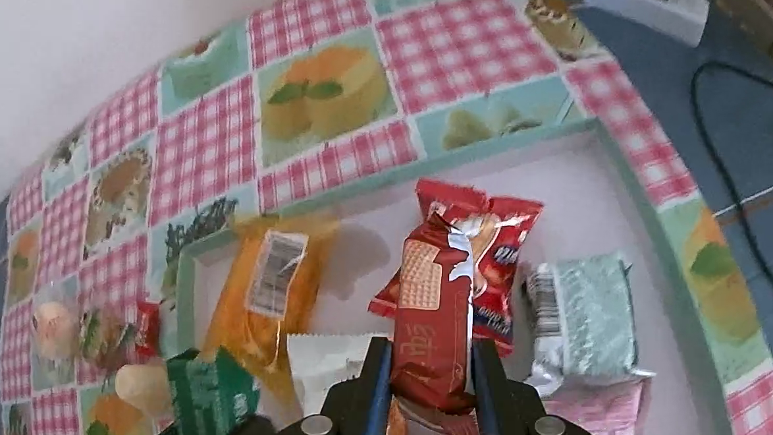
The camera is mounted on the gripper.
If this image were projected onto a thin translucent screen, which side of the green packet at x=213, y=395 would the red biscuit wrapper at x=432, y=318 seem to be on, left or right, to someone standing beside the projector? right
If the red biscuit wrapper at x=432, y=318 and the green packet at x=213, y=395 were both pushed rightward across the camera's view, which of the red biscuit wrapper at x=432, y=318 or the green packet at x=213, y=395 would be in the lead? the red biscuit wrapper
